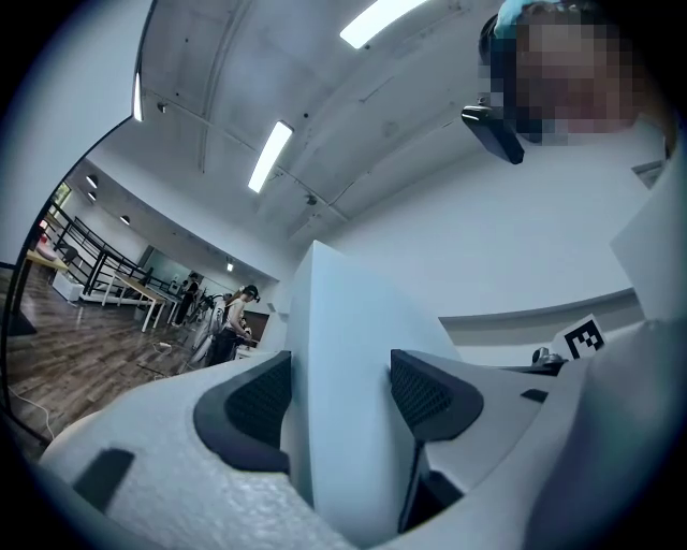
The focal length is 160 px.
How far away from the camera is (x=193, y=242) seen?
461.6 centimetres

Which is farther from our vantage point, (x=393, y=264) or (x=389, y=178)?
(x=389, y=178)

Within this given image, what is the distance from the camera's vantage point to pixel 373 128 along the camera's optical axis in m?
1.48

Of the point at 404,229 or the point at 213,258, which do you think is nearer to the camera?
the point at 404,229

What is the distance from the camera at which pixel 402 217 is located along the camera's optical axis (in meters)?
1.62

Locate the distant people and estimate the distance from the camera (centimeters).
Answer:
[229, 322], 176.4 centimeters

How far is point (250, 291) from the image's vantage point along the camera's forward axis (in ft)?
7.24

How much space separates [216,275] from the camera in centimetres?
500.3

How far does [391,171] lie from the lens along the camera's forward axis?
174.3 centimetres

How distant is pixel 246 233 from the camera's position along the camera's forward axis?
306.1 centimetres

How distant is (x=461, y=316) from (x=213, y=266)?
6724mm

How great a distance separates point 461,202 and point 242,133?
3124mm

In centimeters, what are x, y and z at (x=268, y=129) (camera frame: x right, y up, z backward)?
(-102.7, 204.1, -181.5)

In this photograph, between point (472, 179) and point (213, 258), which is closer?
point (472, 179)

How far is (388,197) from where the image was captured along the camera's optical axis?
2054 millimetres

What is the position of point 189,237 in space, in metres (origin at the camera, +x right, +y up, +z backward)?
(-5.321, 1.120, -4.496)

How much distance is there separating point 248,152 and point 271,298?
282.3cm

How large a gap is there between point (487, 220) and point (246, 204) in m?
3.98
